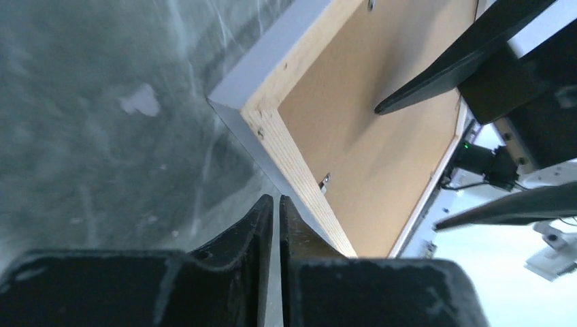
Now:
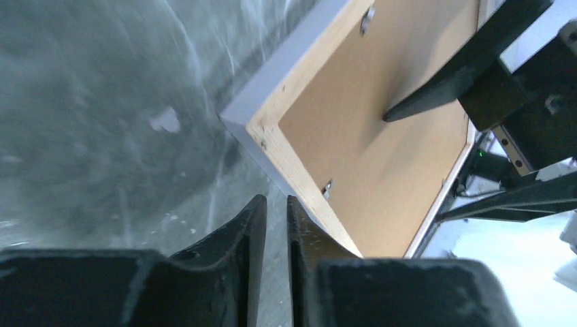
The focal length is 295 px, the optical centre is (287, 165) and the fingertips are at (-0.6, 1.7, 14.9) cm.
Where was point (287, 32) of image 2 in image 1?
[288, 1]
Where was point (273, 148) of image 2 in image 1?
[270, 136]
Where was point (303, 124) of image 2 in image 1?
[304, 110]
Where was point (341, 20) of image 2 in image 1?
out of view
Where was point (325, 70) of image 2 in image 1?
[330, 50]
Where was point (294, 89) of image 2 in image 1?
[297, 68]
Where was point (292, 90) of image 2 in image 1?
[295, 70]
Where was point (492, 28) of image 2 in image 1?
[505, 10]
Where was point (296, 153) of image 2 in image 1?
[295, 143]
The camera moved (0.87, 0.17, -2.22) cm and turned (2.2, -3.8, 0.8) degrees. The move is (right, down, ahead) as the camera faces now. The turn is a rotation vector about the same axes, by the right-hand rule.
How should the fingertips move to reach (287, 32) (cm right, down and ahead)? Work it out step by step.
Match in image 1: (288, 1)
Lens distortion: small
With the camera's turn undone = (288, 1) rotated by (-2.2, 3.8, -0.8) degrees = (305, 15)
Shift in x = 305 - 287 = 18 px
Pixels from centre = 305 - 287 = 18 px
Depth = (focal length * move right - pixels from centre * move ahead) / shift = (295 * 0.87 - 18 * (-2.22)) / 18 = (256.65 - (-39.96)) / 18 = 296.61 / 18 = 16.5 cm
Right of the camera = (x - centre x) * depth / focal length = (287 - 287) * 16.5 / 295 = 0.0 cm
Down from the camera = (y - centre y) * depth / focal length = (32 - 165) * 16.5 / 295 = -7.4 cm
From the fingertips = (right, down, depth) - fingertips = (0.0, -7.4, 16.5) - (-0.6, 1.7, 14.9) = (0.6, -9.1, 1.6) cm
Would the fingertips close on that exact spot? no
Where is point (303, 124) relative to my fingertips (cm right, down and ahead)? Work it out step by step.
Match in image 1: (304, 110)
Lens distortion: small
With the camera's turn undone = (304, 110) rotated by (-2.2, 3.8, -0.8) degrees = (323, 121)
Shift in x = 323 - 303 = 20 px
Pixels from centre = 323 - 287 = 36 px
Depth = (focal length * move right - pixels from centre * move ahead) / shift = (295 * 0.87 - 36 * (-2.22)) / 20 = (256.65 - (-79.92)) / 20 = 336.57 / 20 = 16.8 cm
Right of the camera = (x - centre x) * depth / focal length = (303 - 287) * 16.8 / 295 = 0.9 cm
Down from the camera = (y - centre y) * depth / focal length = (124 - 165) * 16.8 / 295 = -2.3 cm
From the fingertips = (right, down, depth) - fingertips = (0.9, -2.3, 16.8) - (-0.6, 1.7, 14.9) = (1.5, -4.0, 1.9) cm
Would the fingertips close on that exact spot? no
